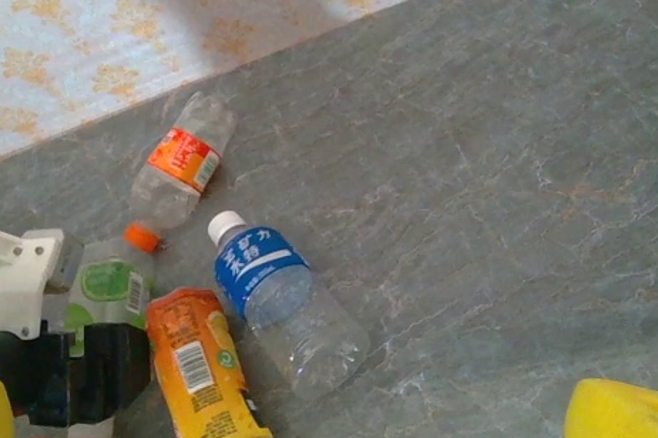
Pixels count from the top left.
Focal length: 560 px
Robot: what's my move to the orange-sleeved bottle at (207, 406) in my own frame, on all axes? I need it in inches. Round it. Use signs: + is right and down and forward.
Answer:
(-2, 8, 8)
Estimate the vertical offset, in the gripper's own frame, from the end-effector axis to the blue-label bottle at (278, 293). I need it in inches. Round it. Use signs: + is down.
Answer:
6
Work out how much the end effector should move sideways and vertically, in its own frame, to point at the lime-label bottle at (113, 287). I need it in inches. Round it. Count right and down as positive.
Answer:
(-6, 8)
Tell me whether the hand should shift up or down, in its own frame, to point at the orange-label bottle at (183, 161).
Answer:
down
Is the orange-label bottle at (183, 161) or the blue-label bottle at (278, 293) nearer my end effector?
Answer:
blue-label bottle
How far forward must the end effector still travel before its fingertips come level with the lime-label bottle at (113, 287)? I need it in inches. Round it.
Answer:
12
